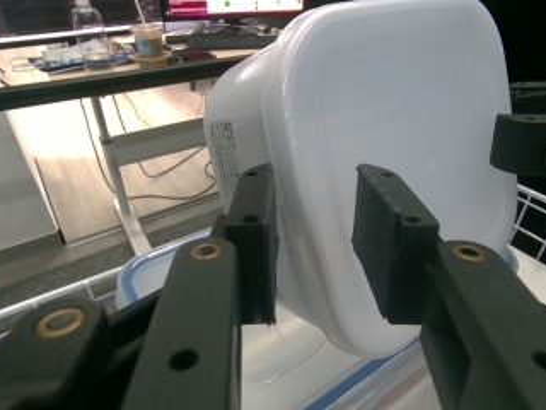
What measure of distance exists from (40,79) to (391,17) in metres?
1.168

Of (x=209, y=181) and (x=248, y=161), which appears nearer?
(x=248, y=161)

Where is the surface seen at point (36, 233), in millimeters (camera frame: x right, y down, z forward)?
(-943, 113, 1523)

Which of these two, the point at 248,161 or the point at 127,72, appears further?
the point at 127,72

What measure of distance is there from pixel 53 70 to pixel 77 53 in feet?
0.375

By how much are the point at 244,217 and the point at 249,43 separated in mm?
1465

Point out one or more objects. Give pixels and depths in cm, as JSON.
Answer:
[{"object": "blue-rimmed lid", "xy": [151, 274], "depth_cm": 19.3}, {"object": "white container", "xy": [391, 146], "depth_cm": 14.7}]

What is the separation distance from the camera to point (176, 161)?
2247mm

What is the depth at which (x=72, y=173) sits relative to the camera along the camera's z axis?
2100 mm

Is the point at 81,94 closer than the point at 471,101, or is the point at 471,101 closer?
the point at 471,101

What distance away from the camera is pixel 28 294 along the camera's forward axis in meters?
1.374

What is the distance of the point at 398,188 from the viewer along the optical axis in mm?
92

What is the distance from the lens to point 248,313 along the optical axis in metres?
0.085

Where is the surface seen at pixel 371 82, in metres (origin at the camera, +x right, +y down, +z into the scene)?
(0.036, -0.045, 0.135)

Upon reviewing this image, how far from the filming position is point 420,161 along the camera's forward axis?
0.523ft

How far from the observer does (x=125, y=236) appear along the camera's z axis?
1658 millimetres

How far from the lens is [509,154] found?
0.147 meters

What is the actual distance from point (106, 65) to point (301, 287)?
1.160 metres
